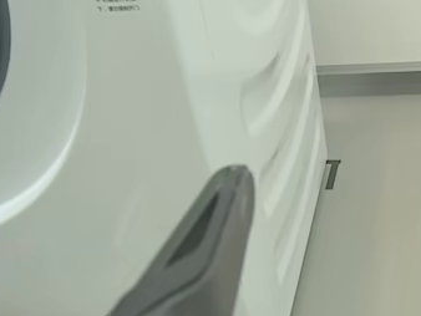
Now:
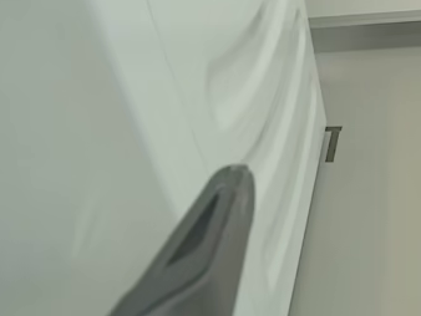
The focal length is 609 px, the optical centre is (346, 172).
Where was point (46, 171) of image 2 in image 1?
[120, 158]
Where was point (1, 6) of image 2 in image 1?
[107, 29]
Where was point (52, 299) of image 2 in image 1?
[105, 272]
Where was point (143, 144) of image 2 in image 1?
[199, 138]
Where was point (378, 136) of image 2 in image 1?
[374, 168]
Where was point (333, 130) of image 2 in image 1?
[333, 162]
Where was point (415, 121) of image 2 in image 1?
[407, 156]
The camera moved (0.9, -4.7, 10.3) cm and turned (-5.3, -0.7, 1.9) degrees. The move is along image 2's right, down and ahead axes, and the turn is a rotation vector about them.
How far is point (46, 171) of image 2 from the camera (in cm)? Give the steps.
In image 1: (120, 158)
Lens distortion: small
Corrected for the turn = (120, 158) rotated by (5.3, 0.7, -1.9) degrees = (126, 109)
Parallax in x = 126 - 46 = 80 px
Pixels from centre = 126 - 346 = -220 px
Depth = (focal length * move right - pixels from centre * move ahead) / parallax = (609 * 0.9 - (-220) * 10.3) / 80 = (548.1 - (-2266)) / 80 = 2814.1 / 80 = 35.2 cm
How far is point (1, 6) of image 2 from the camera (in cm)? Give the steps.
In image 1: (107, 29)
Lens distortion: small
Corrected for the turn = (107, 29) rotated by (5.3, 0.7, -1.9) degrees = (104, -23)
Parallax in x = 104 - 1 = 103 px
Pixels from centre = 104 - 346 = -242 px
Depth = (focal length * move right - pixels from centre * move ahead) / parallax = (609 * 0.9 - (-242) * 10.3) / 103 = (548.1 - (-2492.6)) / 103 = 3040.7 / 103 = 29.5 cm
